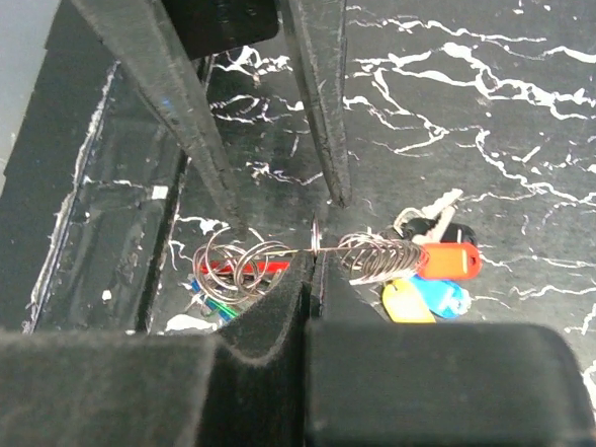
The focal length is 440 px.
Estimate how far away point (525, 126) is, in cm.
31.2
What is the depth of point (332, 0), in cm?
12.2
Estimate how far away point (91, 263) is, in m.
0.286
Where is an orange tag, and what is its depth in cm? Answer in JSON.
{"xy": [455, 256], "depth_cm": 24.3}
